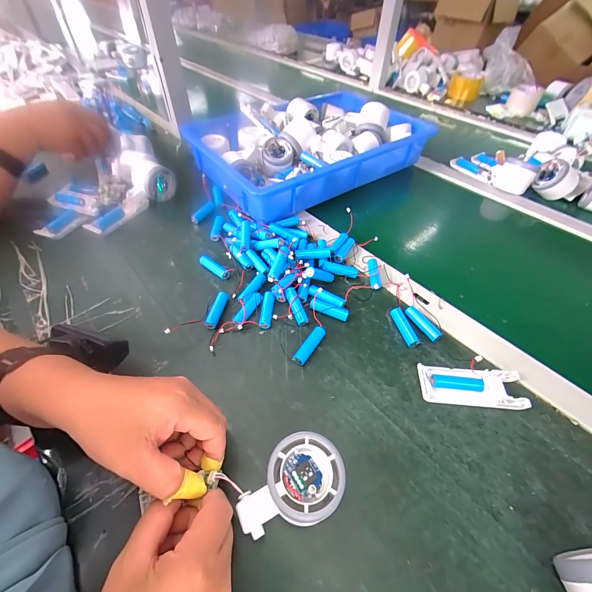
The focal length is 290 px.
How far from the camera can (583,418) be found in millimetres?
298

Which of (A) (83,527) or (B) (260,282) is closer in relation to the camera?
(A) (83,527)

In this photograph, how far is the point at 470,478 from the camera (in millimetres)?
266

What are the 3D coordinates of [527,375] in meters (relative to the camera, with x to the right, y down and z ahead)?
(0.255, 0.088, 0.323)

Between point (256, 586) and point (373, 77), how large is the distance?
1191 millimetres

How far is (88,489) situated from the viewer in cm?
25.3

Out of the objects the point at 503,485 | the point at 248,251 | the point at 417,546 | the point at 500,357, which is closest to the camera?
the point at 417,546

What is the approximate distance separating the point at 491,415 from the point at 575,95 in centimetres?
98.6

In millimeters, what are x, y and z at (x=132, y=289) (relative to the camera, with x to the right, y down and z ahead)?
(-221, -8, 396)

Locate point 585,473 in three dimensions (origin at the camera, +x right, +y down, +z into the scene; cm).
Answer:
(26.5, 16.2, 26.8)

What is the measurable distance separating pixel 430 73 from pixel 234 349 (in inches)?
43.88

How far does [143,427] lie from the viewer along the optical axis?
8.11 inches

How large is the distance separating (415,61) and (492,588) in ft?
4.088

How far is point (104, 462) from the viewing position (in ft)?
0.659

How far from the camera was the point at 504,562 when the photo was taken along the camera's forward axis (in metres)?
0.229

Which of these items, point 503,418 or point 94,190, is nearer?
point 503,418

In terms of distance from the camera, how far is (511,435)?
0.289 m

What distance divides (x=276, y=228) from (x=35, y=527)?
38.9cm

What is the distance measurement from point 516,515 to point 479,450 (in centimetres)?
5.1

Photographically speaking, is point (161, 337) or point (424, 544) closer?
point (424, 544)

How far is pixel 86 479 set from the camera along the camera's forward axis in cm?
25.7

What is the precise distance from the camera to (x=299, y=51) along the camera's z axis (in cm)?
121.4

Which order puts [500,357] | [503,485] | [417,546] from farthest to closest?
[500,357]
[503,485]
[417,546]
